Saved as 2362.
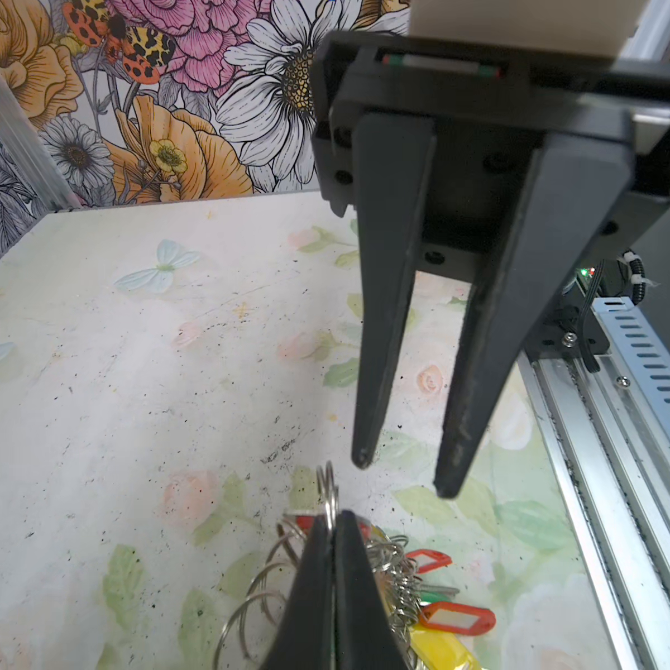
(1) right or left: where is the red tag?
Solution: right
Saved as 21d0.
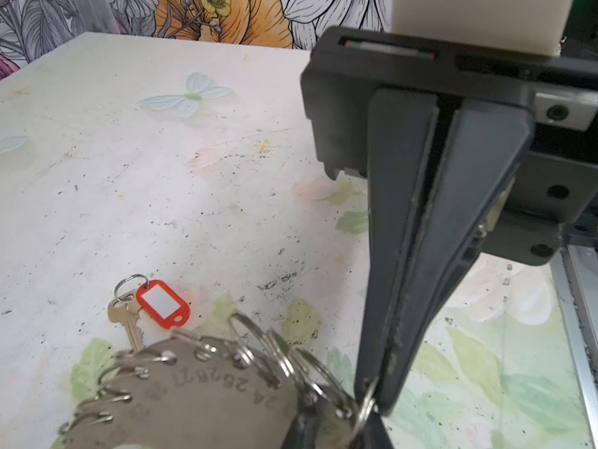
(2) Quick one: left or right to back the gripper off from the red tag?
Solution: right
